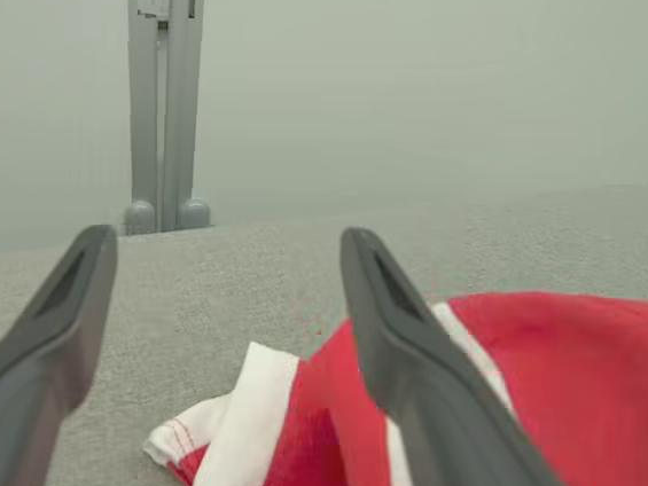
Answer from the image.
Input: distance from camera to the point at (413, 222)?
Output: 18.0 inches.
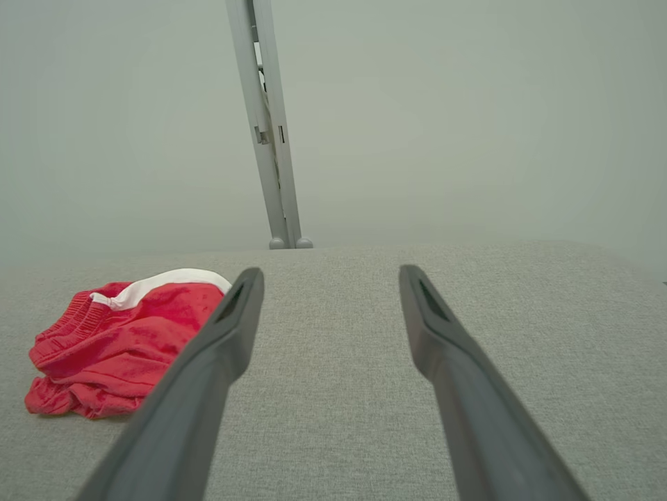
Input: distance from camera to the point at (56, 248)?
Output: 35.1 inches.
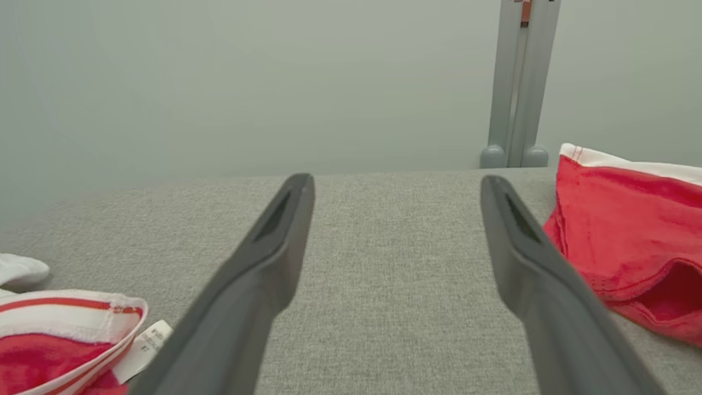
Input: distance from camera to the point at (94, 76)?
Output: 24.8 inches.
